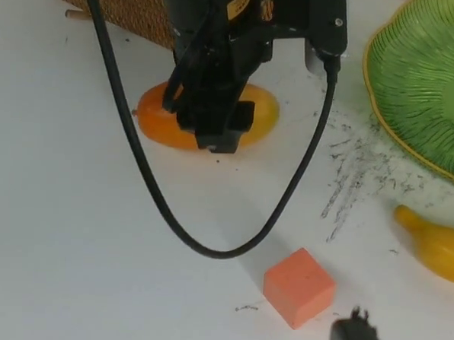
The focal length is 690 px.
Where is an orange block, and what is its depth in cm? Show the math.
Pixel: (298, 284)
Endpoints: (277, 264), (319, 312)
Size in the image = sqrt((319 - 277)**2 + (312 - 264)**2) = 64 px
True size ~ 4.5 cm
Distance = focal length * true size / size in the image = 690 * 4.5 / 64 = 48.5 cm
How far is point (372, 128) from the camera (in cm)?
59.6
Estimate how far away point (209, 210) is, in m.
0.560
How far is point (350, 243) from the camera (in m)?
0.533
